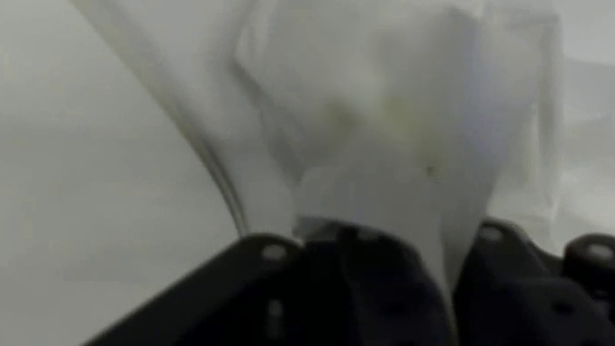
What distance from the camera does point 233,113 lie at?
0.16 meters

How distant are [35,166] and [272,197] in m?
0.06

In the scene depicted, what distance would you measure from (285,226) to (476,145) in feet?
0.18

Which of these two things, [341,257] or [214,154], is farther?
[214,154]

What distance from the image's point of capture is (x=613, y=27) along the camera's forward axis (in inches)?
6.64

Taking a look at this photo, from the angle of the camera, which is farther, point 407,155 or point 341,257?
point 407,155

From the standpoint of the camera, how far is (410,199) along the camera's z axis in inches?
5.52

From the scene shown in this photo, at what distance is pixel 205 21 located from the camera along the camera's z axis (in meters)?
0.15

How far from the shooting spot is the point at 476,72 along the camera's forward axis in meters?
0.14

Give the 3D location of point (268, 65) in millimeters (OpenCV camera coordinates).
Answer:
(-9, -26, 155)

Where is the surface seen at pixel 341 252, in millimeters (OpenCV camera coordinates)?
(6, 15, 124)

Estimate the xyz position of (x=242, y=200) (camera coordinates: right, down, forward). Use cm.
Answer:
(-1.7, 0.7, 16.9)

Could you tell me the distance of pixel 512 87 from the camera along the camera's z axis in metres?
0.14

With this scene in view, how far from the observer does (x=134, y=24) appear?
147mm

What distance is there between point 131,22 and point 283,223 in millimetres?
64

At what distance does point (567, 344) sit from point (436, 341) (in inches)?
0.69

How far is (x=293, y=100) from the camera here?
155 mm

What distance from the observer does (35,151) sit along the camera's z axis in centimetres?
15.3

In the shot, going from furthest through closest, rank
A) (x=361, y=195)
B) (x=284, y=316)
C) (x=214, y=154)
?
(x=214, y=154), (x=361, y=195), (x=284, y=316)

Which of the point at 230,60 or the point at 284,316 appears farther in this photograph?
the point at 230,60

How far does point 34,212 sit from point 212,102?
0.05 m

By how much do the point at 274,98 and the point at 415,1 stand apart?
40 mm

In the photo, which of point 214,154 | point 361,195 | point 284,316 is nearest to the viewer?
point 284,316
